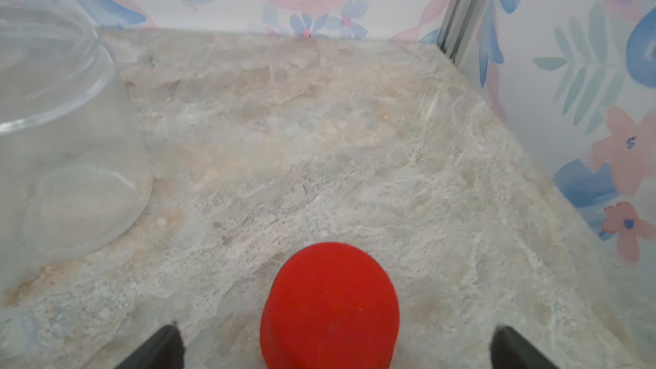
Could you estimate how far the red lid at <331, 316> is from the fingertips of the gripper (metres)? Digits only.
0.061

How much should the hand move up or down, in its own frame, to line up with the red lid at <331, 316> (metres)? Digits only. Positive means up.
-0.043

